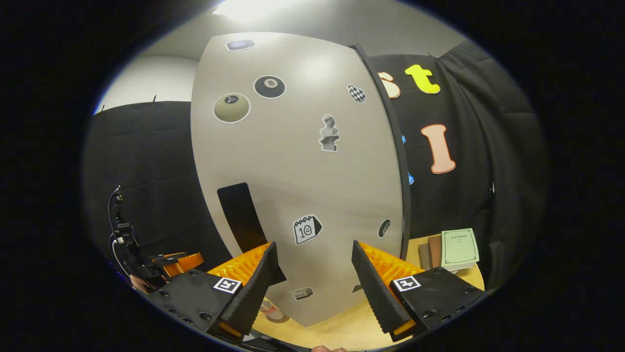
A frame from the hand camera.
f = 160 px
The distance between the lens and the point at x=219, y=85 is 0.117 m.
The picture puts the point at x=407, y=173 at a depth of 0.309 m.
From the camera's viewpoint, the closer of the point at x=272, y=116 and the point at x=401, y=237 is the point at x=272, y=116.
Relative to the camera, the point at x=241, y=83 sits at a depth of 0.132 m.
